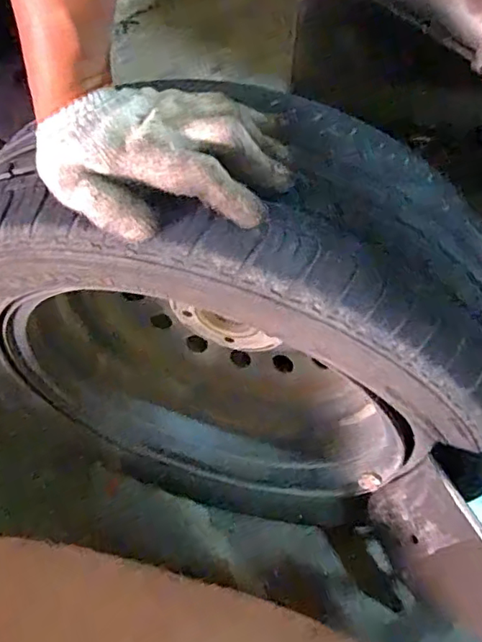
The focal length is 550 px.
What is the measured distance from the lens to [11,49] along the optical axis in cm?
56.8

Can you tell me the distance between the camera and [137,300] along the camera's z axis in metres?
0.805

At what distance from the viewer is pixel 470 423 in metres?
0.439

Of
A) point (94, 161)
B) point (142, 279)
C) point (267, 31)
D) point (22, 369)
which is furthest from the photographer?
point (267, 31)

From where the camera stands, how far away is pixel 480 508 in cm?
62.7

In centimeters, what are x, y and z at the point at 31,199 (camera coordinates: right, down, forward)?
(-15.6, -9.1, 39.5)

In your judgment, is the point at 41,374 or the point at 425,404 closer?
the point at 425,404

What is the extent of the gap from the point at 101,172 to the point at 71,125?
4.2 centimetres

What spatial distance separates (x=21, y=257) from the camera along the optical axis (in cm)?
39.3

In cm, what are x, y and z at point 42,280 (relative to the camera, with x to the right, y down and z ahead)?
(-15.4, -3.2, 41.7)

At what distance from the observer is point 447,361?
39.6cm

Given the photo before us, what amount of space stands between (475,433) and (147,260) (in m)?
0.291

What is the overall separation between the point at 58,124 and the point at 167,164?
85 millimetres

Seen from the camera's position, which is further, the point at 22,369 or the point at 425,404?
the point at 22,369

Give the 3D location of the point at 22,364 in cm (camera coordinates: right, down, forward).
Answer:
(-26.6, 5.1, 66.3)

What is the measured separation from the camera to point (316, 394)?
2.597 ft

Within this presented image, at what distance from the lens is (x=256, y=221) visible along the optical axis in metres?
0.346

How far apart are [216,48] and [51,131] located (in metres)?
1.467

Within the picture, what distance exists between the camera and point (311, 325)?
370 mm

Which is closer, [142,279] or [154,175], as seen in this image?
[154,175]

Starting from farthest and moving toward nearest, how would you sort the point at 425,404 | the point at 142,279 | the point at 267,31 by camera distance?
the point at 267,31, the point at 425,404, the point at 142,279

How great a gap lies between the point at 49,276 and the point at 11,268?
31 mm
